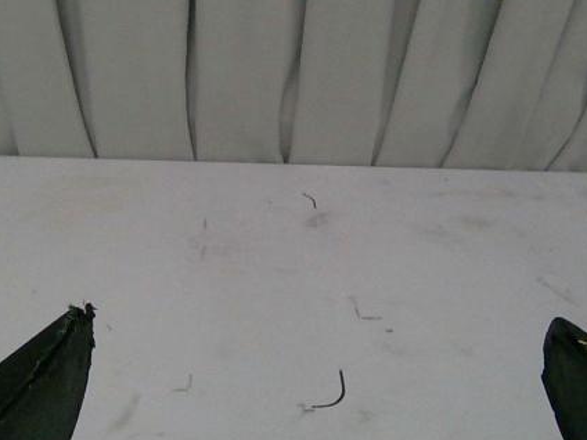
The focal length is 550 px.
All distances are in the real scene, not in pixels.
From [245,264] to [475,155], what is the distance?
34.6cm

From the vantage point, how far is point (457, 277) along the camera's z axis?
0.536 metres

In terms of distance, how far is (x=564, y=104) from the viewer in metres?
0.657

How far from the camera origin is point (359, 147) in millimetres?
688

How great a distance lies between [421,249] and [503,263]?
8.0 centimetres

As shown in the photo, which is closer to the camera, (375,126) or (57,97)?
(57,97)

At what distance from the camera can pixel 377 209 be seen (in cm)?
62.7

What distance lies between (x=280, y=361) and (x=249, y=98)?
0.322 m

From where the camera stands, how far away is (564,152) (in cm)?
70.8

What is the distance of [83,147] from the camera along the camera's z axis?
0.665 metres

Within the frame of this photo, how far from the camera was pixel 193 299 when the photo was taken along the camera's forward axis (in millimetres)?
483

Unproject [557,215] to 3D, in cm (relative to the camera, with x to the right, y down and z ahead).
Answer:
(30.0, -0.6, 64.6)

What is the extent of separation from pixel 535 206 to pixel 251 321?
383 mm

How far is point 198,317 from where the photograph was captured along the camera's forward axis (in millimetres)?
465

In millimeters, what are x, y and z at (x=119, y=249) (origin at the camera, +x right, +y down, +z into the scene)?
(-170, 29, 533)

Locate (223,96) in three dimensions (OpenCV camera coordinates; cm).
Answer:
(-8.0, -14.2, 62.6)

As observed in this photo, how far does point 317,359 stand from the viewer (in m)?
0.436

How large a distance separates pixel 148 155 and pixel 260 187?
0.497 ft

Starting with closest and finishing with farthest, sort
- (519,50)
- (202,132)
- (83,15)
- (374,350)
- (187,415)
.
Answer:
(187,415)
(374,350)
(83,15)
(519,50)
(202,132)

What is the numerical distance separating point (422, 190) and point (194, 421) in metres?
0.406

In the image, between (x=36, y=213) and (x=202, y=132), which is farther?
(x=202, y=132)

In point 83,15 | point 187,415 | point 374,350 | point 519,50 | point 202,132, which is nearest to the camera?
point 187,415

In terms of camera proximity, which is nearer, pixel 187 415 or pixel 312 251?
pixel 187 415
